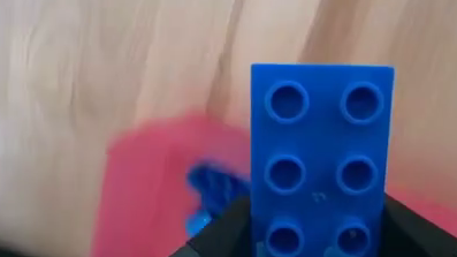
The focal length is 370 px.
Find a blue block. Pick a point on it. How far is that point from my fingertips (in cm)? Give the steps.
Where the fingertips would meet: at (315, 209), depth ≈ 11.0 cm
Blue block: at (321, 105), depth ≈ 8.3 cm
Forward = object depth − fingertip depth = 8.3 − 11.0 = -2.7 cm
Right of the fingertips ≈ -0.1 cm
Down from the fingertips ≈ -2.8 cm
Straight-line distance = √(forward² + right² + down²) = √((-2.7)² + (-0.1)² + (-2.8)²) = 3.9 cm
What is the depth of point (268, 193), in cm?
8.7
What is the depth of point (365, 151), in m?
0.086
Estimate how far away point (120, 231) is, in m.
0.238
